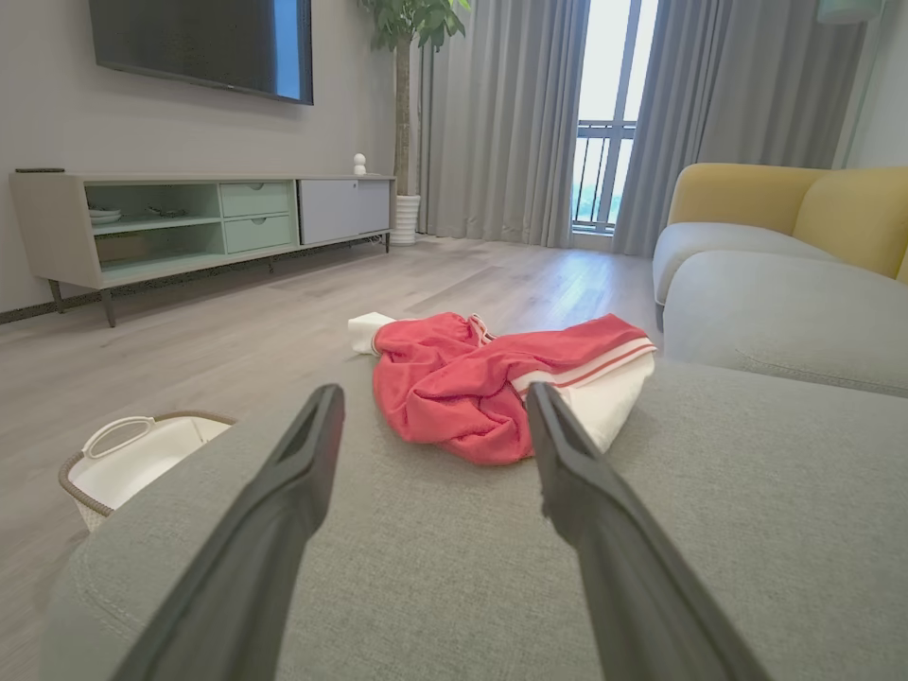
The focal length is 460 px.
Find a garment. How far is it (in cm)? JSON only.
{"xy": [455, 375], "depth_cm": 34.5}
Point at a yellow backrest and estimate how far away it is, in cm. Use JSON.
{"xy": [863, 204], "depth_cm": 162.5}
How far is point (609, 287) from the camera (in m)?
2.55
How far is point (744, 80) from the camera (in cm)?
297.5
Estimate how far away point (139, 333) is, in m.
1.57
